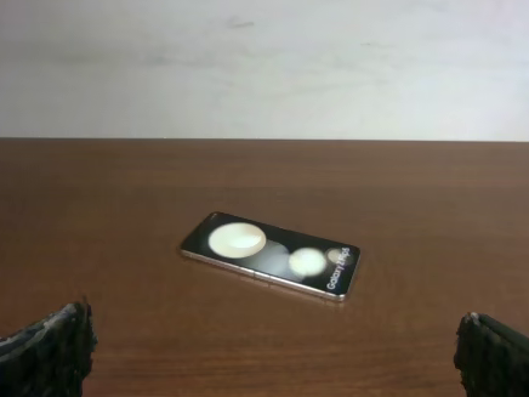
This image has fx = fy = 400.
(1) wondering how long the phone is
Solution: approx. 16.9 centimetres
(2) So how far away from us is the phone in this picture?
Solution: approx. 37.1 centimetres
